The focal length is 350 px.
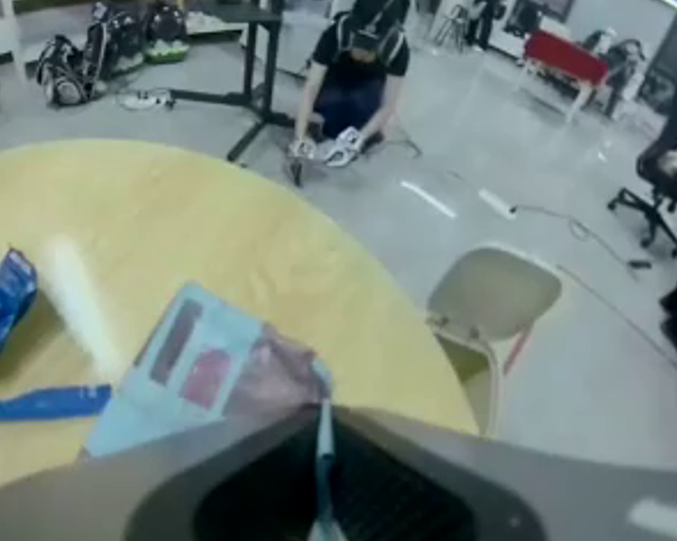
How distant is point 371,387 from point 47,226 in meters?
0.28

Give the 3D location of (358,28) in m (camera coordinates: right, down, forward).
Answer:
(0.097, -1.037, 1.286)

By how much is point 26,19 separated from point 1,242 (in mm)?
3001

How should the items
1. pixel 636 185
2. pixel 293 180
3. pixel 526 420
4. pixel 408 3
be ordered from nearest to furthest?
pixel 526 420
pixel 293 180
pixel 636 185
pixel 408 3

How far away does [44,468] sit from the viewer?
137 mm

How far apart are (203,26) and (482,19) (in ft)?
14.79

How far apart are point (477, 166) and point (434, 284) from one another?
109.4 cm

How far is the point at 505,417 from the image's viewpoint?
1.01 meters

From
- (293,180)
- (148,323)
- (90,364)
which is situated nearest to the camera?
(90,364)

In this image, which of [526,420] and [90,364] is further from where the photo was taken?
[526,420]

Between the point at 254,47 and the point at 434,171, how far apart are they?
45.23 inches

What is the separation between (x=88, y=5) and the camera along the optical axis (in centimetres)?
182.6

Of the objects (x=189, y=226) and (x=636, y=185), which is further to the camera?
(x=636, y=185)

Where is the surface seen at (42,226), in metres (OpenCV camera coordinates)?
(-0.238, -0.030, 0.224)

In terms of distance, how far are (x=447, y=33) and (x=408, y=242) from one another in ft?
15.14

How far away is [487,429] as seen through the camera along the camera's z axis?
566 millimetres

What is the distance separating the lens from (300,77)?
229.4 cm

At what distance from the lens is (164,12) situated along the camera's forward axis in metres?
1.84

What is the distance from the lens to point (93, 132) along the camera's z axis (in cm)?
140.6

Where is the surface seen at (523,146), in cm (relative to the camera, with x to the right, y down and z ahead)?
(146.2, -94.4, 244.5)

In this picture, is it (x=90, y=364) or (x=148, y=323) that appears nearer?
(x=90, y=364)

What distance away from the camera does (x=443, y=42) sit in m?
4.29

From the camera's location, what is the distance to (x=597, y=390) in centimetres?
114.9
